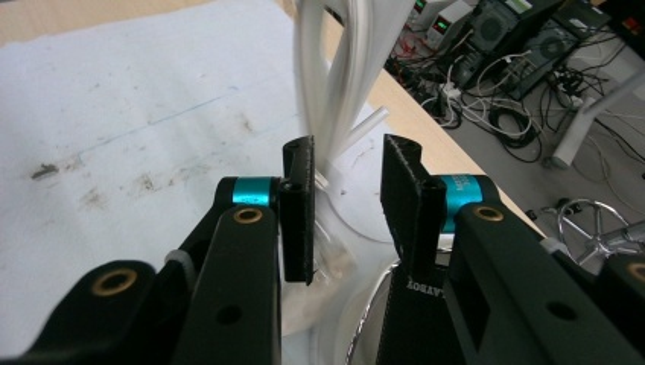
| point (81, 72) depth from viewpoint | 30 centimeters. |
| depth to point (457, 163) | 35 centimeters. |
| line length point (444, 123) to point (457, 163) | 101 centimeters. |
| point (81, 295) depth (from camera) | 5 centimeters. |
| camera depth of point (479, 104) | 139 centimeters. |
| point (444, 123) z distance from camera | 129 centimeters. |
